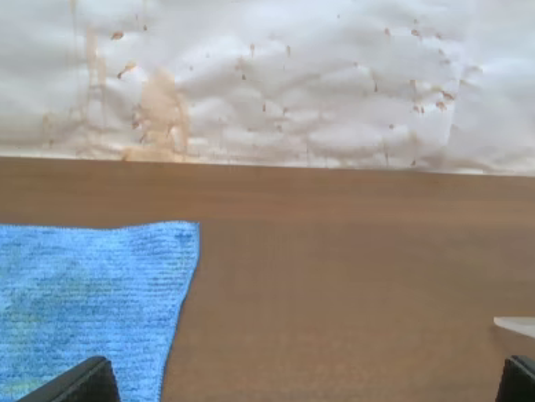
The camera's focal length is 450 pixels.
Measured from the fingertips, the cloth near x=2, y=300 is 342 mm away.
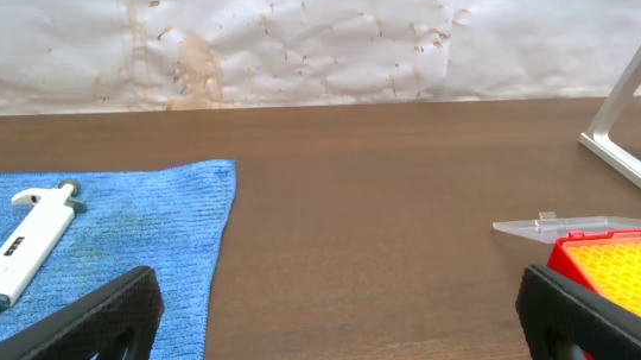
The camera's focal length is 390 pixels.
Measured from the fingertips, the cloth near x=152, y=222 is 320 mm away.
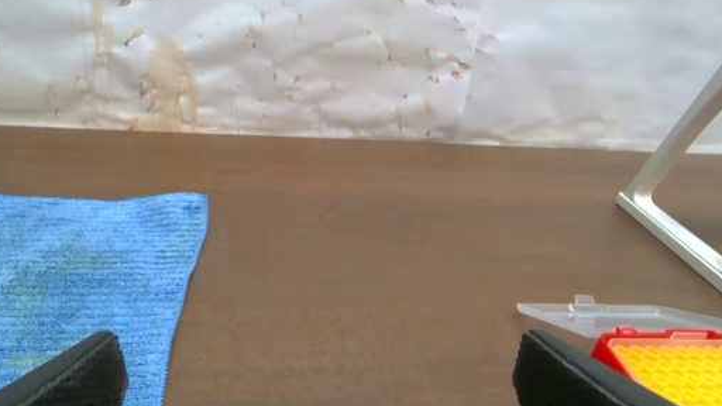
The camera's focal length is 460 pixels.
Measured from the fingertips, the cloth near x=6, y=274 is 341 mm away.
